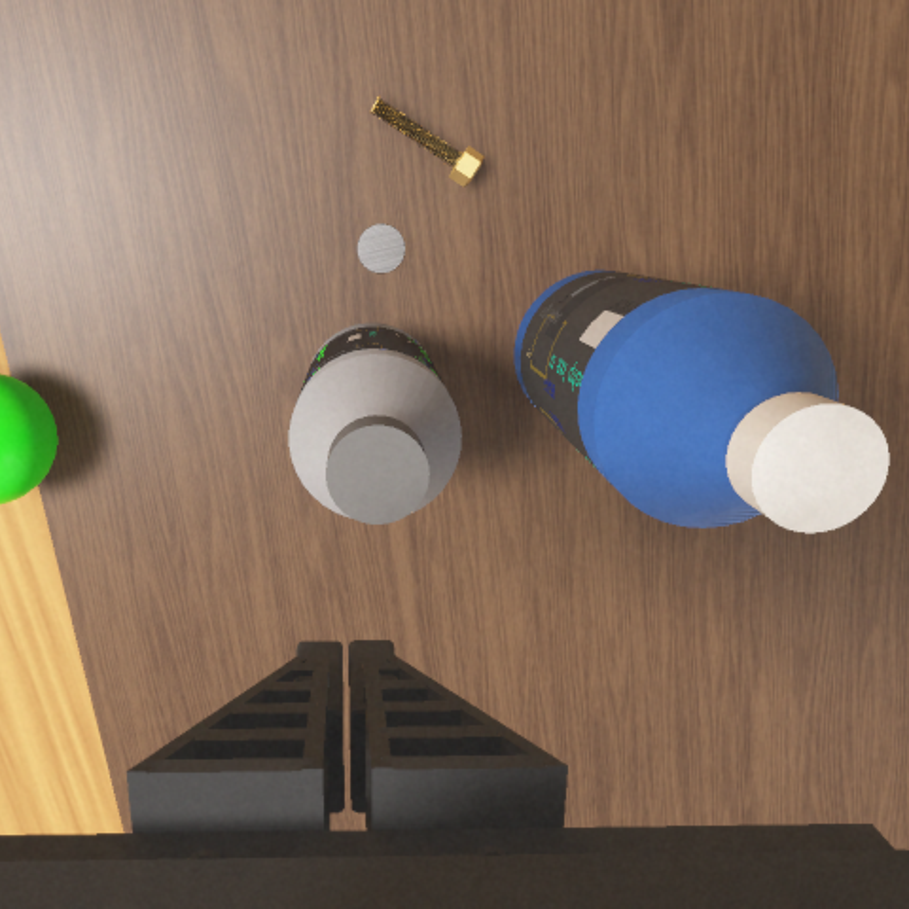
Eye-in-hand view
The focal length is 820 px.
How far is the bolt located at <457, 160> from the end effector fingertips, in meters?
about 0.244 m
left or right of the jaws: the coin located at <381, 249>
right
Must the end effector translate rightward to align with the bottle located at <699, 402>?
yes
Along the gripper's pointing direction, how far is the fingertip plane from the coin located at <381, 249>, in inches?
about 8.7 in
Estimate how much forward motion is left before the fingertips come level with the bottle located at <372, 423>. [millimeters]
about 92 mm
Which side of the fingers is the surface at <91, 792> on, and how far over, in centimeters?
13.1 cm left
